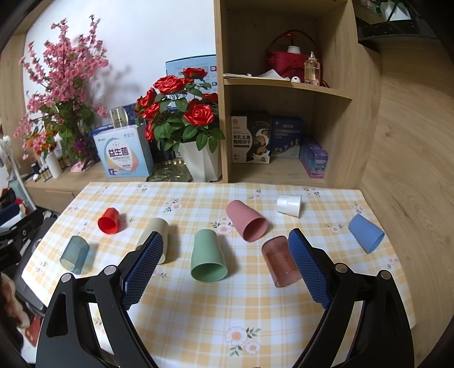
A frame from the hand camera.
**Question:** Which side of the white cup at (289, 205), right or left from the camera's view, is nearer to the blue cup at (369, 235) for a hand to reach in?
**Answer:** right

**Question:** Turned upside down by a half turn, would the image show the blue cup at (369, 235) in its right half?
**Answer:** no

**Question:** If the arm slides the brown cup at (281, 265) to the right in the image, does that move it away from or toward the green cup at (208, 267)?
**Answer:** away from

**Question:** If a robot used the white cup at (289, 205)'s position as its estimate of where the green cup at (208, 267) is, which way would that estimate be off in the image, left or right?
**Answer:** right

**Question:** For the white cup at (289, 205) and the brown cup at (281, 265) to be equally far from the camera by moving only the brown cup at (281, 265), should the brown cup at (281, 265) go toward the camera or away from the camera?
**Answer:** away from the camera

